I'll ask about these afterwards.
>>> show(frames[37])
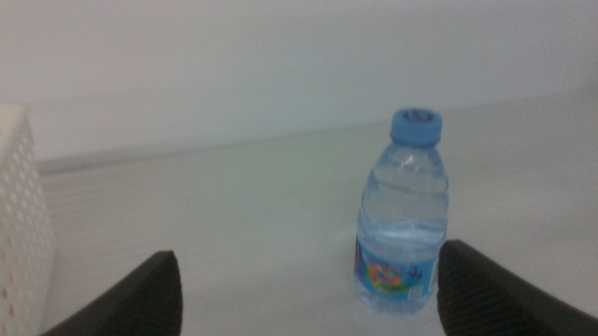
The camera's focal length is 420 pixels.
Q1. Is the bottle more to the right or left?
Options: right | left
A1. right

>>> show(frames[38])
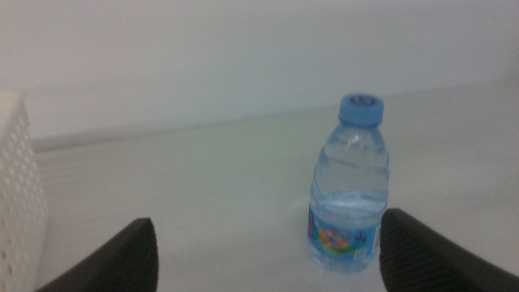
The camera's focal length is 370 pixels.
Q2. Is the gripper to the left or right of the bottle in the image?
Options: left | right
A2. left

